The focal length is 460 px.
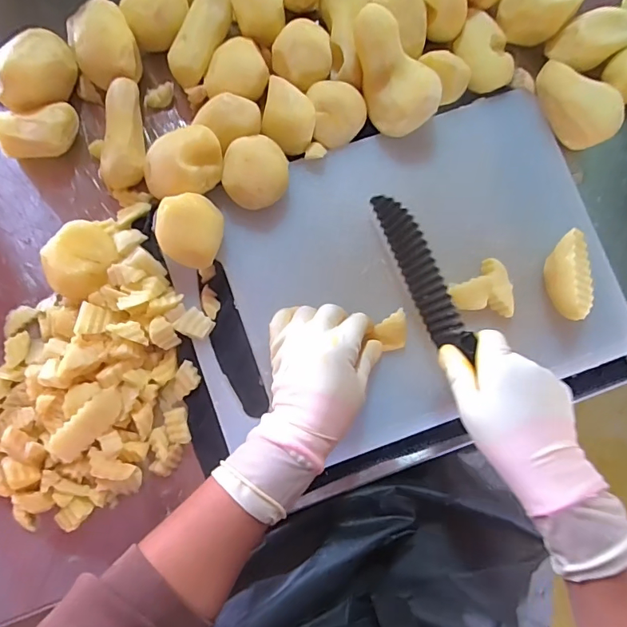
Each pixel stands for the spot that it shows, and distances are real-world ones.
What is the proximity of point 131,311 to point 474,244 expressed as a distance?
31.7 cm

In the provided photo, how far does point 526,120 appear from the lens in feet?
1.446

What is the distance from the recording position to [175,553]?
0.970 feet

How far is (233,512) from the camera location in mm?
311

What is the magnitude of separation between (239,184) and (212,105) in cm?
7.1

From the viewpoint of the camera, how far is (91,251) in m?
0.394

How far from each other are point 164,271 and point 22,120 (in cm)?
18.2

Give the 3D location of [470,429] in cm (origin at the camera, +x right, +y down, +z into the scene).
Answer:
(11.6, 8.6, 34.3)

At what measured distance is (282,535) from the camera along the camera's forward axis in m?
0.410

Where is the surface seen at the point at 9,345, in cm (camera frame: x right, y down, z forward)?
(-26.8, 2.8, 40.1)

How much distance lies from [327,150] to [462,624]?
0.415 meters

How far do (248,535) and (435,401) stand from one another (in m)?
0.202

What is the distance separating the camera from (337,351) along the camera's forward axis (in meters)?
0.346

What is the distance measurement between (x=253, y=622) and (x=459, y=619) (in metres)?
0.163

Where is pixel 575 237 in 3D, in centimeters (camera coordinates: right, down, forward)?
(22.4, -6.5, 40.4)

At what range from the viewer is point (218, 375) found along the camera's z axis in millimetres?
407

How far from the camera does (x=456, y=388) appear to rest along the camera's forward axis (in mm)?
357

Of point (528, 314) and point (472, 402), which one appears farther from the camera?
point (528, 314)

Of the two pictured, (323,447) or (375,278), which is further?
(375,278)

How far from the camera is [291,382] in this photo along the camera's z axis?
0.353 meters

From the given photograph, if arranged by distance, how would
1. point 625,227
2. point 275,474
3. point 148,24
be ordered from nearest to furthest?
point 275,474 < point 148,24 < point 625,227

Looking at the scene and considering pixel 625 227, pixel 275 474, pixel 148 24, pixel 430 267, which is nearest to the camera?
pixel 275 474

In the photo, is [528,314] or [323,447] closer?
[323,447]
